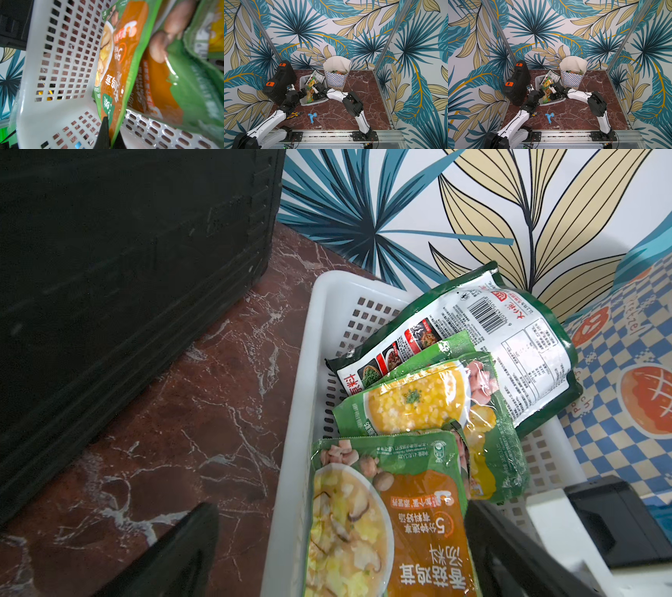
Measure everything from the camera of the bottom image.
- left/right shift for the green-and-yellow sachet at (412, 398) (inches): right: 2.6
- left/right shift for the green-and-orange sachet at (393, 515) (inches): right: 1.6
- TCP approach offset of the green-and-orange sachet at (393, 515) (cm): 6.6
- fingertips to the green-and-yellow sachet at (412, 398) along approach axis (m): 0.140
